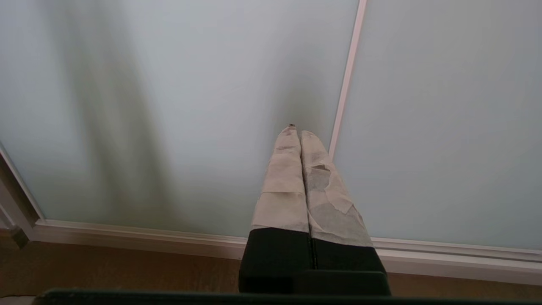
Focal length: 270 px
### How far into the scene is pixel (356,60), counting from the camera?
47 centimeters

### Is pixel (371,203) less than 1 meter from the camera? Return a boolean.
true

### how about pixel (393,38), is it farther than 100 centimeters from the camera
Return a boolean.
false

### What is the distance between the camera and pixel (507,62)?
45 centimeters

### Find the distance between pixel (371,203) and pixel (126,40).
62 centimeters

